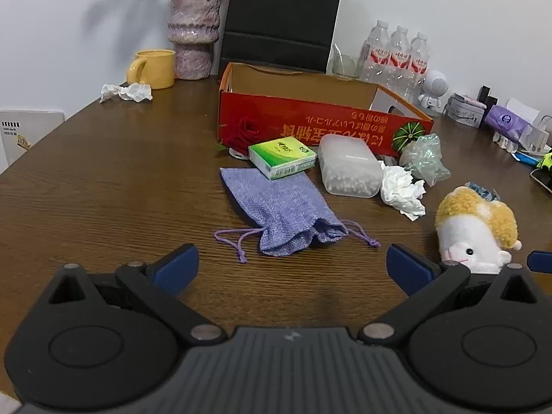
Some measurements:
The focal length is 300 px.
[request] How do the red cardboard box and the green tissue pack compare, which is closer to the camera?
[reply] The green tissue pack.
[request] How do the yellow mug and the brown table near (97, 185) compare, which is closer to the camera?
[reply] The brown table.
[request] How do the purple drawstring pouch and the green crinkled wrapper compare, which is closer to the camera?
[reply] The purple drawstring pouch.
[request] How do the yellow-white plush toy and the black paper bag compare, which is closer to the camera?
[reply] The yellow-white plush toy.
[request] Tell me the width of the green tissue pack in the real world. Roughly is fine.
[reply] 7 centimetres.
